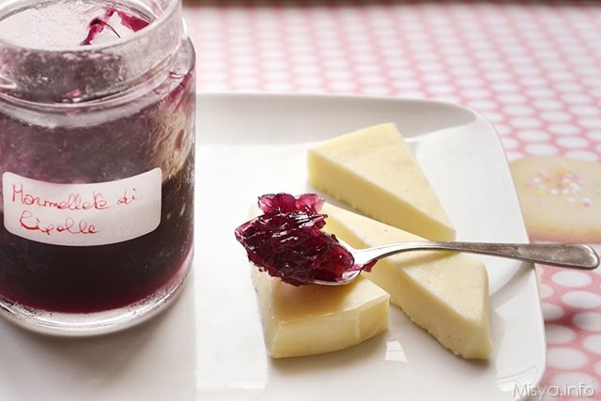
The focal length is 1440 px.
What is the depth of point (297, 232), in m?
0.55
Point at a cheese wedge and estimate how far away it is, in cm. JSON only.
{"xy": [425, 284], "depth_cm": 55.5}
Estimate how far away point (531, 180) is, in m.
0.68
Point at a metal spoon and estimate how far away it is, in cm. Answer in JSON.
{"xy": [483, 248], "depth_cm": 57.4}
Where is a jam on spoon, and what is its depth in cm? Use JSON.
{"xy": [294, 240], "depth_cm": 54.7}
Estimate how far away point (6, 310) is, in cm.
55.2
